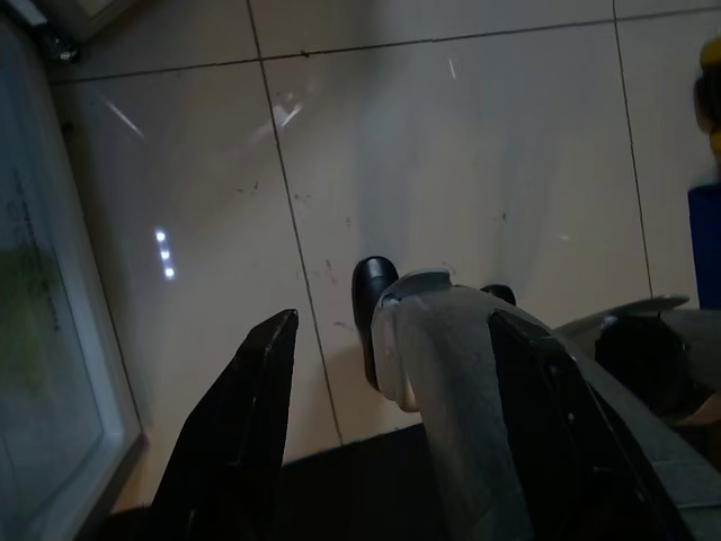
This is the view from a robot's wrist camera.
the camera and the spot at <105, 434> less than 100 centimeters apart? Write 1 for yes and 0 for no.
1
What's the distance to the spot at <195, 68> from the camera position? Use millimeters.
Close to 558 millimeters.
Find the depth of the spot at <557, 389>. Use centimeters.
Close to 8.0 centimeters.
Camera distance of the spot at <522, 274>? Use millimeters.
Its depth is about 658 millimeters.
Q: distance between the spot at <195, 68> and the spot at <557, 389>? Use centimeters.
I'd say 60.0 centimeters.
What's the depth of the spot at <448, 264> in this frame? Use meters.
It's 0.637 meters away.
